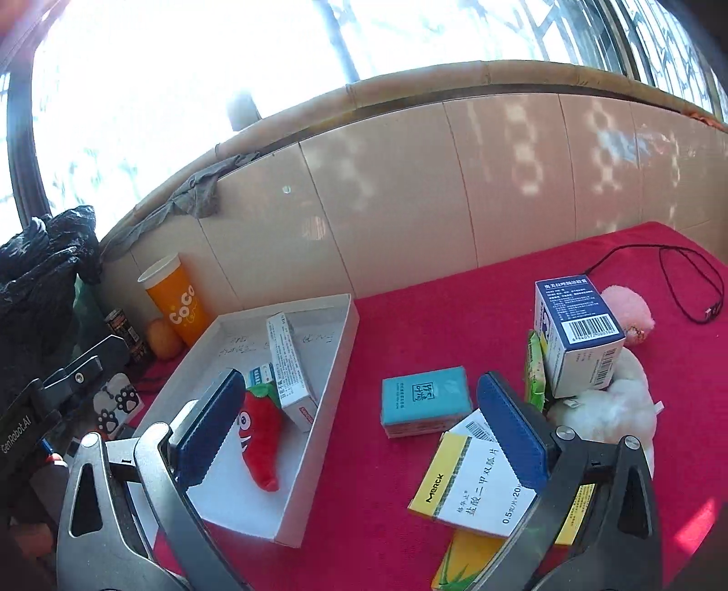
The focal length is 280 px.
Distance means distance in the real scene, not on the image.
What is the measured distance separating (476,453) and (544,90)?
502mm

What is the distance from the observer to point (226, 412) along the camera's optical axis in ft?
0.291

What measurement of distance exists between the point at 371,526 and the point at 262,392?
6.22 inches

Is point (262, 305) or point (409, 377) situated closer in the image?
point (409, 377)

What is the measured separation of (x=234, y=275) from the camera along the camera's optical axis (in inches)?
16.92

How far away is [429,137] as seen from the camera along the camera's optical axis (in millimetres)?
317

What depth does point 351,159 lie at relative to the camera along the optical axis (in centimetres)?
33.7

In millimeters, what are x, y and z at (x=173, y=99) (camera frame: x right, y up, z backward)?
(-447, 472, -428)

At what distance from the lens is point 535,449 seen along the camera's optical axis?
0.060 meters

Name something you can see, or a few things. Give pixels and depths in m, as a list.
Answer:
- tray (314, 437): 0.208 m

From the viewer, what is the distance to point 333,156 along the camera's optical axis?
336 millimetres

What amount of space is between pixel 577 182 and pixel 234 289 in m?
0.599

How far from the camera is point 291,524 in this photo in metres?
0.148

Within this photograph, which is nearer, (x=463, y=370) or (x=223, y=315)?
(x=463, y=370)

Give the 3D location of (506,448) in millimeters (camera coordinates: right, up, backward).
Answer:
(51, -53, -78)

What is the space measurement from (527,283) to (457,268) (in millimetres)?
112

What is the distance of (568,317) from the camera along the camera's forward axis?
15.2cm

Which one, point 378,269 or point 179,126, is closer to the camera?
point 378,269
